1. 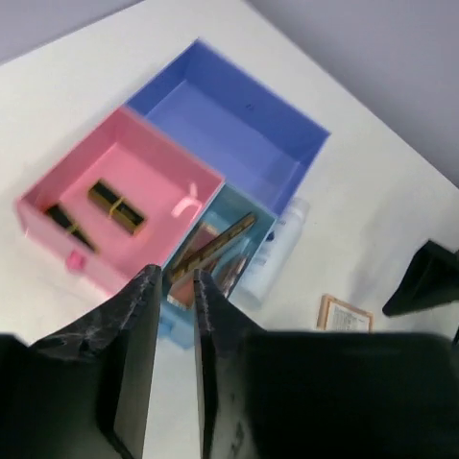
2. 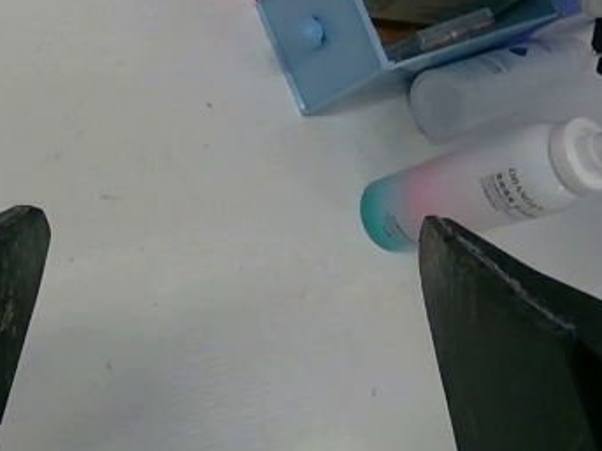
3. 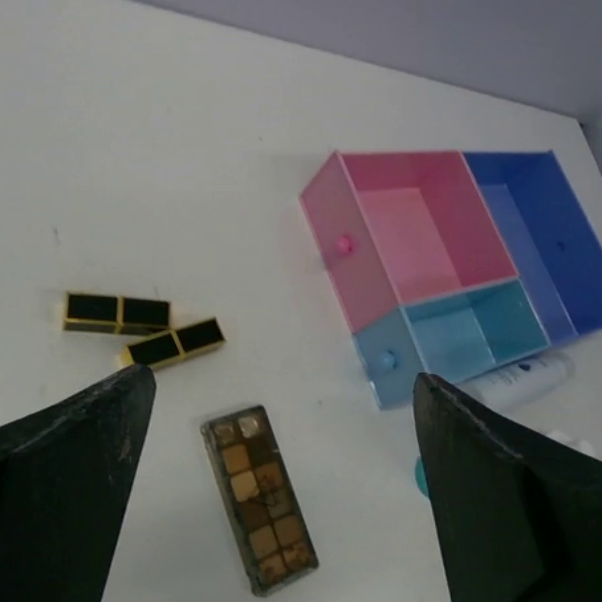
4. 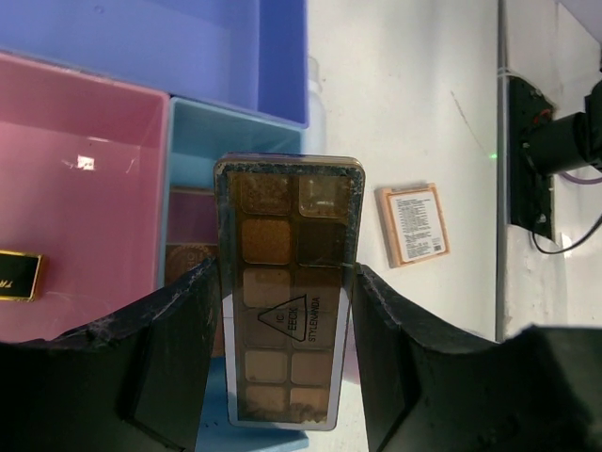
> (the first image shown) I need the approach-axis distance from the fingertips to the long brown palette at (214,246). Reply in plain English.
Around 15.9 centimeters forward.
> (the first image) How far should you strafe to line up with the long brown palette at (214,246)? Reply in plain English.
Roughly 3.0 centimeters to the right for the long brown palette at (214,246).
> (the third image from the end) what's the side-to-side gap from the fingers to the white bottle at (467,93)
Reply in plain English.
Estimate: 13.1 centimeters to the right.
